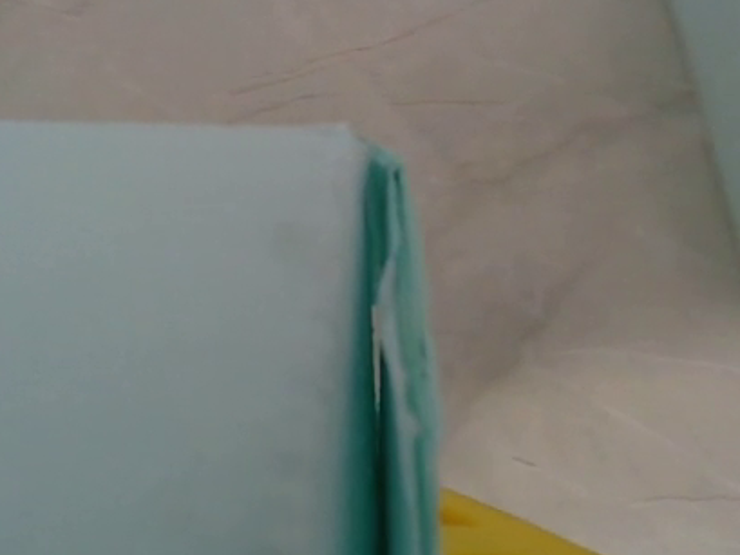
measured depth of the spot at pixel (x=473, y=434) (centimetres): 16
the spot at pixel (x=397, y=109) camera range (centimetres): 17
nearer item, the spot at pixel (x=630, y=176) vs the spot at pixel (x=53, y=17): spot at pixel (x=630, y=176)
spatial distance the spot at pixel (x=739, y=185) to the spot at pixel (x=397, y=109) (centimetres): 8
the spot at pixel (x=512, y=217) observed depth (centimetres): 16
